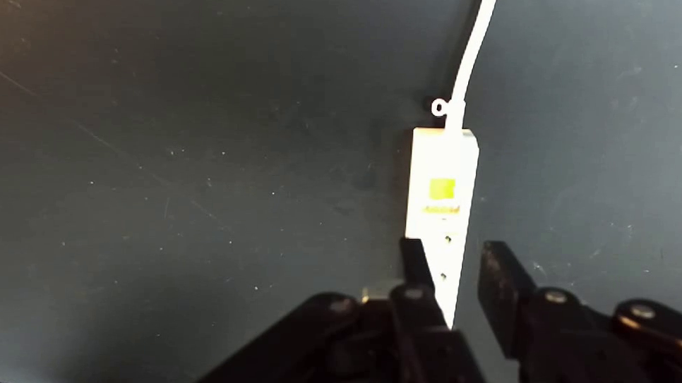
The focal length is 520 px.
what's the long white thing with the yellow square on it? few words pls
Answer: looks like a power strip
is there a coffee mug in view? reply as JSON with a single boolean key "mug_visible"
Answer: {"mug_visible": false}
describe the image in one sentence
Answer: A dark gripper reaches over a white power strip with a cord, lying on a scuffed dark surface.
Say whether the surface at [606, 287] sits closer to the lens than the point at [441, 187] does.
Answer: nope
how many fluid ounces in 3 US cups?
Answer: 3 US cups is 24 US fluid ounces.
